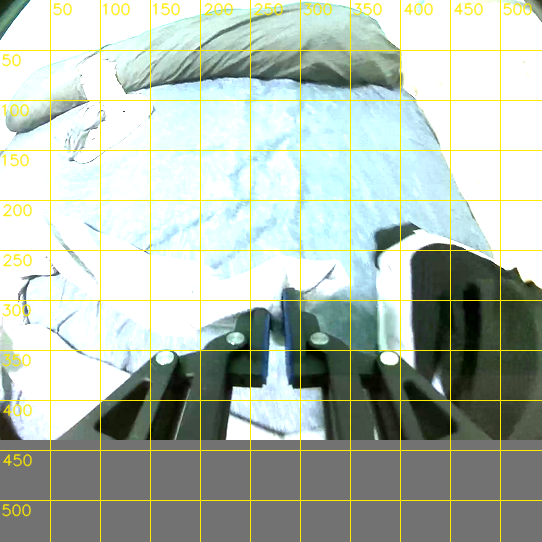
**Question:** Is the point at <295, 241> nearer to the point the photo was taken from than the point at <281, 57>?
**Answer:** yes

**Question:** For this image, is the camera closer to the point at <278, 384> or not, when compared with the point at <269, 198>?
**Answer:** yes

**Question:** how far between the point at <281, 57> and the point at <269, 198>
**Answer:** approximately 0.458 meters

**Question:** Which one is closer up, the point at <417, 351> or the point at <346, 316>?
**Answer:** the point at <417, 351>

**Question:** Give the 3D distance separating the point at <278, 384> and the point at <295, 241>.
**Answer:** approximately 0.215 meters

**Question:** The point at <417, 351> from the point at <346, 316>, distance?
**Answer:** approximately 0.126 meters

